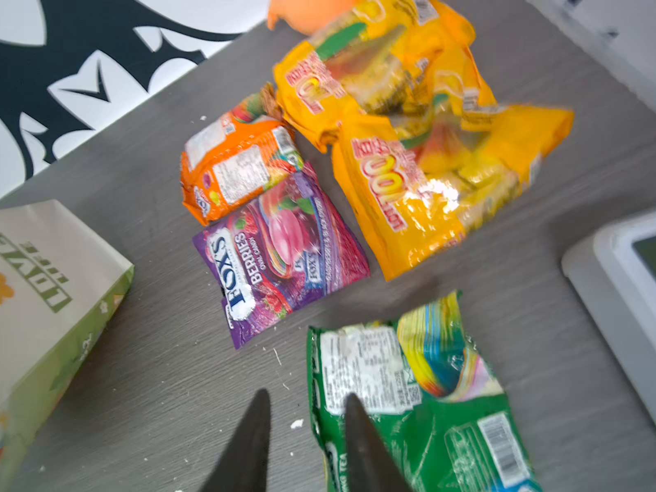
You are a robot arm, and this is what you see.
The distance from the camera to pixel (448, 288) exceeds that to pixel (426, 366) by 1.8 in.
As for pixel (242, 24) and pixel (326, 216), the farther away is pixel (242, 24).
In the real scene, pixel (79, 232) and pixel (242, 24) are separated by 15.1 in, point to point.
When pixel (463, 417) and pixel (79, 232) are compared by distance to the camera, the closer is pixel (463, 417).
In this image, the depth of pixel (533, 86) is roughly 11.0 in.
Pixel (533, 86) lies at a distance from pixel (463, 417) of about 11.3 in.
